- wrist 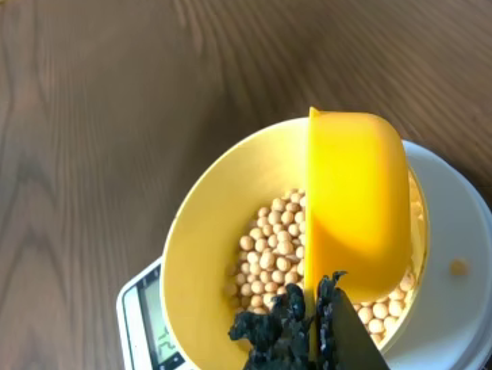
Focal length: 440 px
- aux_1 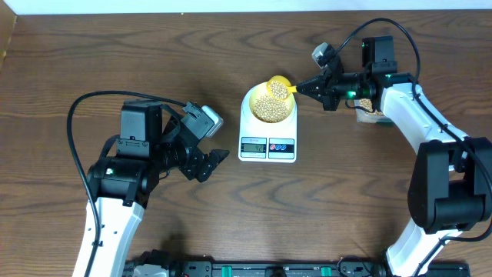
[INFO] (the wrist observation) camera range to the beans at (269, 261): 21.7cm
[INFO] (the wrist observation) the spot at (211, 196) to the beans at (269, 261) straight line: 4.2cm
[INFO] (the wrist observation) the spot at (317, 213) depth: 12.5cm
